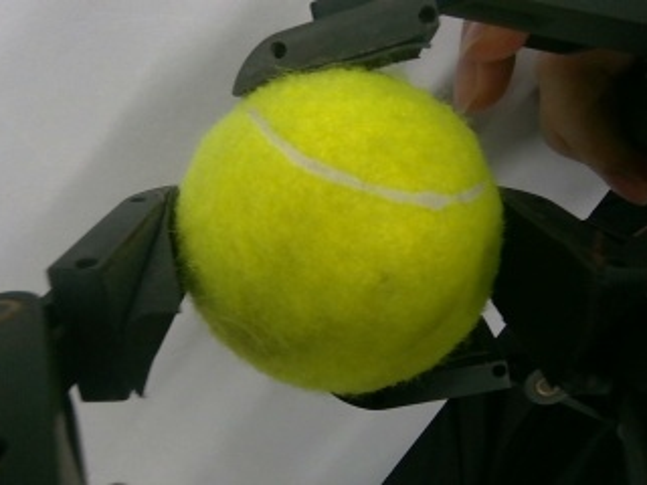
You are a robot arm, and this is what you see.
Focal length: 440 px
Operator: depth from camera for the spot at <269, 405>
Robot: 18.3cm
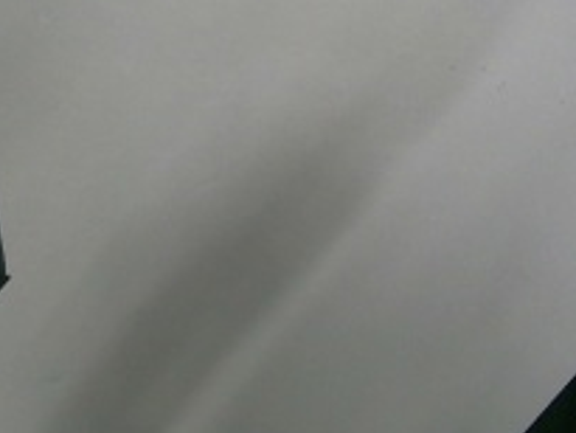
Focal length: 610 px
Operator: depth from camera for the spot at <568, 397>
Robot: 24.1cm
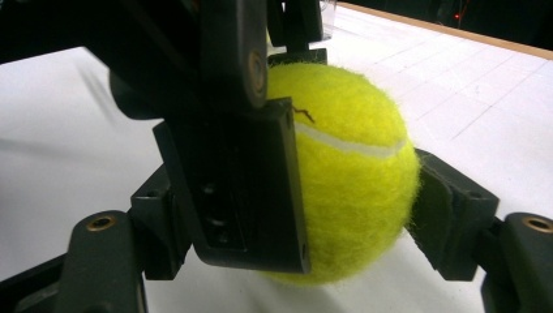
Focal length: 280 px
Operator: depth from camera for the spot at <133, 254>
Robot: 5.7cm
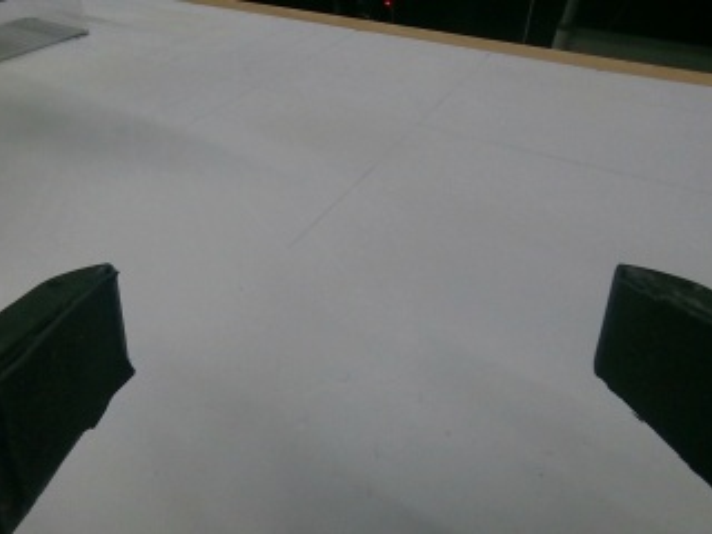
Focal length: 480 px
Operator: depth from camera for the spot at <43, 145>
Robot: 26.1cm
